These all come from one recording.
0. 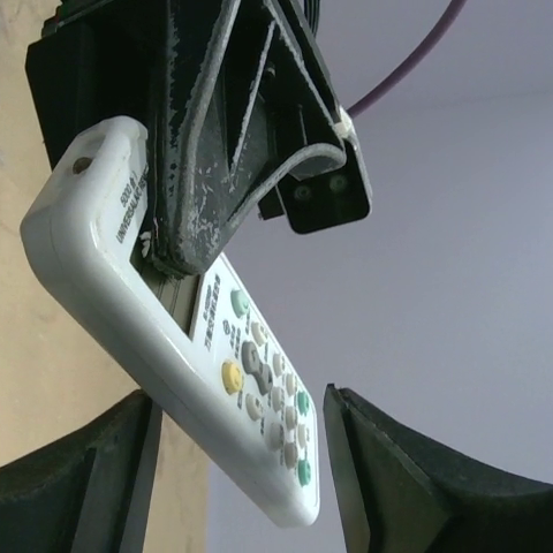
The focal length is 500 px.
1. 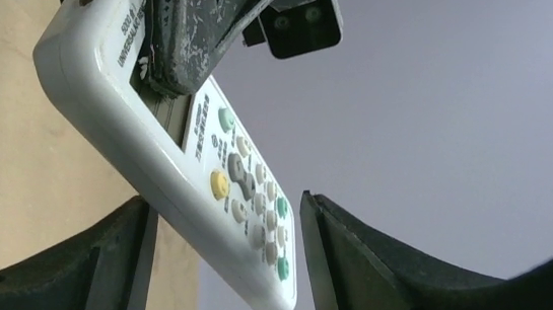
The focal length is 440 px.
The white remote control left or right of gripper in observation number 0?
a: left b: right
a
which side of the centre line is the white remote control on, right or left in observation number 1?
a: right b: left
b
